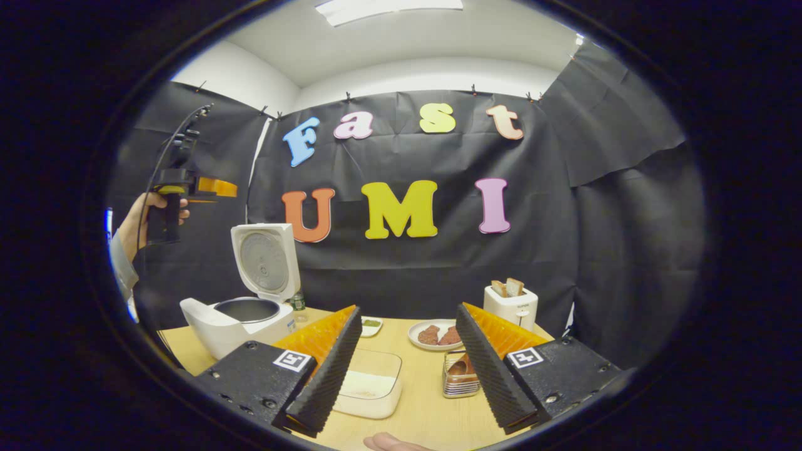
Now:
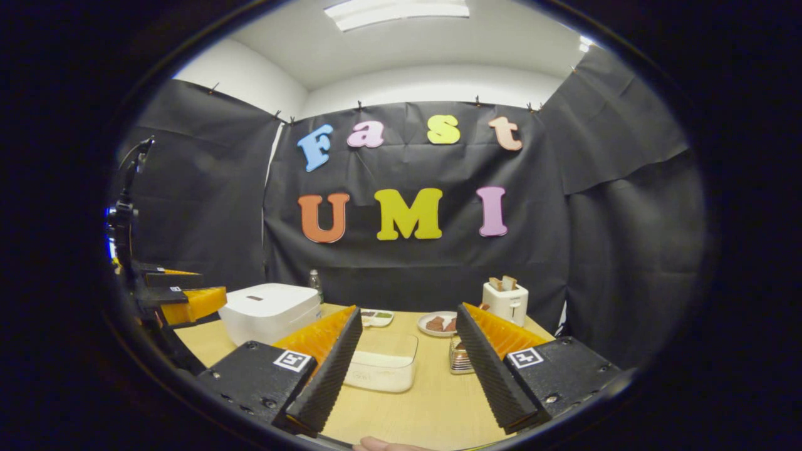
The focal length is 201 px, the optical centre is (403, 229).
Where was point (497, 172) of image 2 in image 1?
[497, 163]
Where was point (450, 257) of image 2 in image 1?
[447, 257]
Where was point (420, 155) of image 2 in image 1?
[412, 144]
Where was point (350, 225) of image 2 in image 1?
[336, 222]
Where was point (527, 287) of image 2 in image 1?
[535, 292]
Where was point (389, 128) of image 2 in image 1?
[378, 118]
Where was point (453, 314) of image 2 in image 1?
[451, 322]
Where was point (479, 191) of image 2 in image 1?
[477, 184]
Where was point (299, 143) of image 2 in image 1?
[285, 137]
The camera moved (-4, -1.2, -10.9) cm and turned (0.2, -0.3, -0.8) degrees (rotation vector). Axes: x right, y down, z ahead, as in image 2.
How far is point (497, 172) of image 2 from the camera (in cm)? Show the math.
Same point in image 1: (497, 163)
Lens distortion: too large to triangulate
Depth by eye ≈ 103.8 cm
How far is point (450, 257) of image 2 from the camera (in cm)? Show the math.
Same point in image 1: (447, 257)
Lens distortion: small
With the camera's turn undone = (447, 257) rotated by (-0.2, 0.3, 0.8) degrees = (448, 258)
Parallax in x = 448 - 450 = -2 px, too small to triangulate
Depth by eye ≈ 105.0 cm
